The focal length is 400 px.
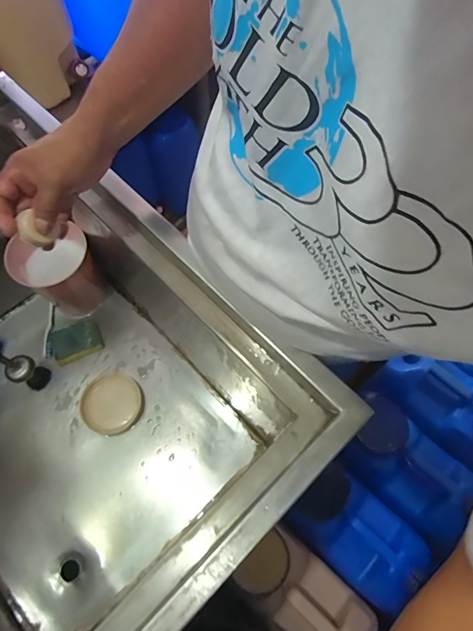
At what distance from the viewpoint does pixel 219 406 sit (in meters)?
0.811

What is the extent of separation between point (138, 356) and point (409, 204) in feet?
2.389

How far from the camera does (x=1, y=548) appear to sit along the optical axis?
27.96 inches

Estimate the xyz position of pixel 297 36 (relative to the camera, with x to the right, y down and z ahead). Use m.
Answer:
(0.032, -0.148, 0.210)

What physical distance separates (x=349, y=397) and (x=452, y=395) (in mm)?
644

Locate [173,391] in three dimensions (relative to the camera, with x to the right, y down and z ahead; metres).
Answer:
(-0.131, 0.158, 0.825)

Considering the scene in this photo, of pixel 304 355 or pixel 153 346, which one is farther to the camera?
pixel 153 346

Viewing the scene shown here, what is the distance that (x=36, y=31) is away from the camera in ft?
2.527

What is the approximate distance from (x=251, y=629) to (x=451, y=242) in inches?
33.32

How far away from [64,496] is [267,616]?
0.455 metres

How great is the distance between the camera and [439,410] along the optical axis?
92.0cm

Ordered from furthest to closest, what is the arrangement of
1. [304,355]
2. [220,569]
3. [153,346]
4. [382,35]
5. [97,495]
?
[153,346], [97,495], [304,355], [220,569], [382,35]

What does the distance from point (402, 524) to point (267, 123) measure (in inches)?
33.00

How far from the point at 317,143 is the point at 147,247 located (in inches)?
12.32

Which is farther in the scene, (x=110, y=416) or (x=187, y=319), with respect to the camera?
(x=187, y=319)

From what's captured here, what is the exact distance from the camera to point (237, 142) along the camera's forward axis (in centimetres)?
32.7

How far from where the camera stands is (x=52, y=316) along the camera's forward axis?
88.1 centimetres

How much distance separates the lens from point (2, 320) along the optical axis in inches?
34.28

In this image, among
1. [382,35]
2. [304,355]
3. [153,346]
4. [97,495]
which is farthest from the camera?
[153,346]

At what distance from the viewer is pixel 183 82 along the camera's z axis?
0.417 meters

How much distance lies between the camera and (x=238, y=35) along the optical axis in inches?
9.43

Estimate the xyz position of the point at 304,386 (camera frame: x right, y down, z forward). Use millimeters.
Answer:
(76, 79, 441)

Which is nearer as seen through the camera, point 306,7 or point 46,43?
point 306,7
